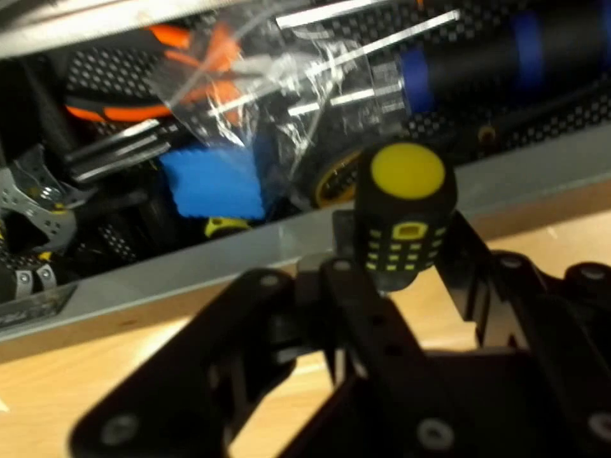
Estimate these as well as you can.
Euclidean the spot at column 590, row 406–the blue block near column 214, row 181 (cm): 27.8
distance camera to the blue block near column 214, row 181 (cm): 32.0
viewer distance to the spot at column 195, row 348 (cm): 9.7
measured depth of the spot at column 70, row 30 (cm): 27.3
nearer the camera, the spot at column 590, row 406 or the spot at column 461, row 361: spot at column 590, row 406
depth reading for the spot at column 25, row 82 (cm): 30.0
